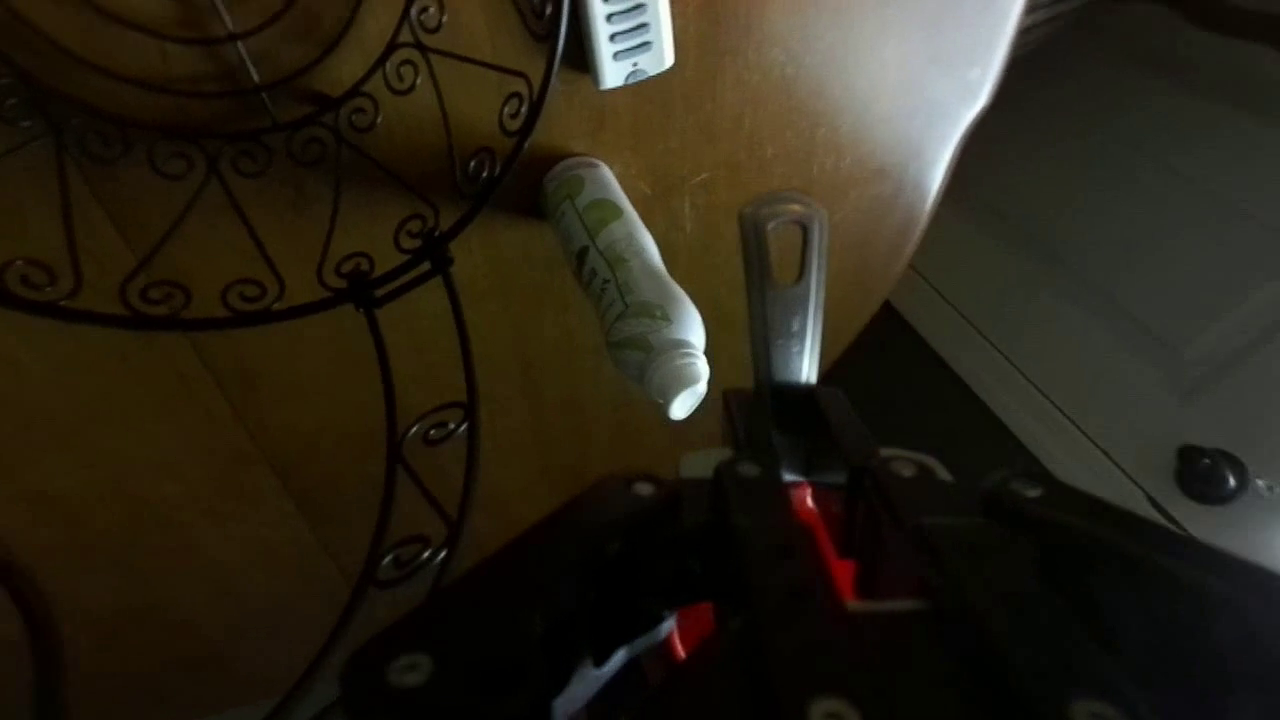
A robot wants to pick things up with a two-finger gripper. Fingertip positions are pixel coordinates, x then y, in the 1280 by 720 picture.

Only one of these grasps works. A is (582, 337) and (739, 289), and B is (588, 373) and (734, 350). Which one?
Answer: B

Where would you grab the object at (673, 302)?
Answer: [[589, 382], [737, 338]]

